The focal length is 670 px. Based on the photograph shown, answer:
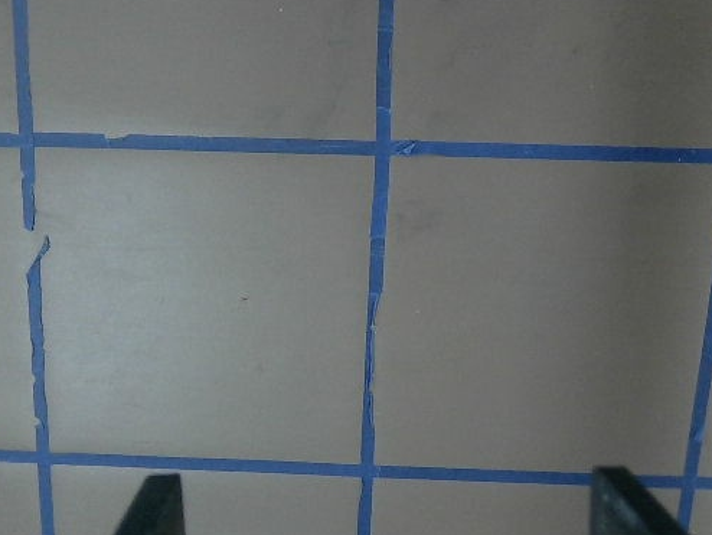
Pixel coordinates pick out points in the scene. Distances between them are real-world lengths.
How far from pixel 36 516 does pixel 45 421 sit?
0.265ft

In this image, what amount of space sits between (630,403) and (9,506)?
0.47 m

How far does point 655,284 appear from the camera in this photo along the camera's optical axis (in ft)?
1.56

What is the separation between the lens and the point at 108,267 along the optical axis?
471mm

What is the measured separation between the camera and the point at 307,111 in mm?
447

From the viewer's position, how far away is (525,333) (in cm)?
48.3

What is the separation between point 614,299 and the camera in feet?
1.57

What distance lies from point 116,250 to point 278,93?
0.523 feet

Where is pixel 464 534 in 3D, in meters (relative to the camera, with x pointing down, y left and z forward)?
(0.202, -0.082, 0.519)

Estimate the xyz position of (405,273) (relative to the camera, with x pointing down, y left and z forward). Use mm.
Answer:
(4, -35, 473)

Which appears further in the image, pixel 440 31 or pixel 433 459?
pixel 433 459

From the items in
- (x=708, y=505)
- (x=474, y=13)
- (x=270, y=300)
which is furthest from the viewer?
(x=708, y=505)

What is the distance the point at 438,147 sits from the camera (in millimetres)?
453

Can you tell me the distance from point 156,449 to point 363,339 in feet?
0.58

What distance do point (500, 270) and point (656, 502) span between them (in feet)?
1.14

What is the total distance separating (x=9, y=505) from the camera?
0.51 m

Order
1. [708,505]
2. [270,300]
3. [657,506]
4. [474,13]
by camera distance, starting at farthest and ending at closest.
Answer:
1. [708,505]
2. [270,300]
3. [474,13]
4. [657,506]

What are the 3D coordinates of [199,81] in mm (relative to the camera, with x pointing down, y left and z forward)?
(-125, 105, 442)

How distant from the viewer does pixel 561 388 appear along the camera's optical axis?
49.3 centimetres

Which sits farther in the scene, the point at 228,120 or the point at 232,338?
the point at 232,338

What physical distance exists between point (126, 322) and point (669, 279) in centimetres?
38.5

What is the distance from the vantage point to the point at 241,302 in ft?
1.56

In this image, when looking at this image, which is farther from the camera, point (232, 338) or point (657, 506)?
point (232, 338)
